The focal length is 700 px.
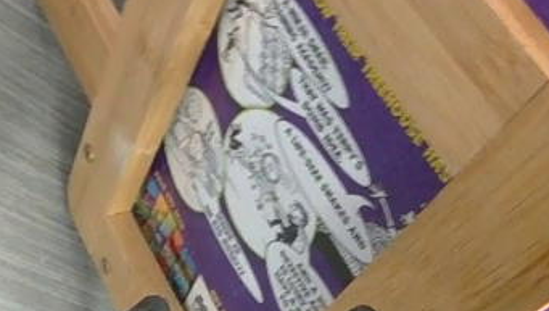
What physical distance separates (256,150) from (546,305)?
0.324ft

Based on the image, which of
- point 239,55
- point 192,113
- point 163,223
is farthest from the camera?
point 163,223

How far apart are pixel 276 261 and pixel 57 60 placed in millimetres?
150

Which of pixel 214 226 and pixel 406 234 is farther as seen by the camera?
pixel 214 226

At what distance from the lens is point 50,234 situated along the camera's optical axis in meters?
0.303

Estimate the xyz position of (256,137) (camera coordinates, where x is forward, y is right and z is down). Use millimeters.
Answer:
(203, -5, -5)

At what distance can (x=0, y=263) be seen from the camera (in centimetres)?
29.0

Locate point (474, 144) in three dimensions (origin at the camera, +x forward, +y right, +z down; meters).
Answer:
(0.136, 0.038, -0.002)

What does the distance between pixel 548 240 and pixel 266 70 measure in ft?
0.309

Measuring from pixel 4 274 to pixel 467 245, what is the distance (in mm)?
219

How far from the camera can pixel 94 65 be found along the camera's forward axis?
0.263 metres

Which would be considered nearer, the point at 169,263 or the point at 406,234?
the point at 406,234

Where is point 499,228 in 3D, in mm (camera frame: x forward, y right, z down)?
(132, 43, 14)

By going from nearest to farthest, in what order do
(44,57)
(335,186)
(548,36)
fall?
(548,36) < (335,186) < (44,57)

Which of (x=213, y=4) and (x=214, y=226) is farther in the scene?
(x=214, y=226)

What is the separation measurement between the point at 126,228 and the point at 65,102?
0.067 metres

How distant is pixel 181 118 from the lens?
23.4 centimetres

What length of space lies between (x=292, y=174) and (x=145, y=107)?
0.221ft

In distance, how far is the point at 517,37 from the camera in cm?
12.4

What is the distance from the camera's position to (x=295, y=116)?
187 millimetres

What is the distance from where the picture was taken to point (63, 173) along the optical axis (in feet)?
0.998

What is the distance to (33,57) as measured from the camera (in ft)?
0.957

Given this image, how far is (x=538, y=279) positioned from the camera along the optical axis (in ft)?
0.419
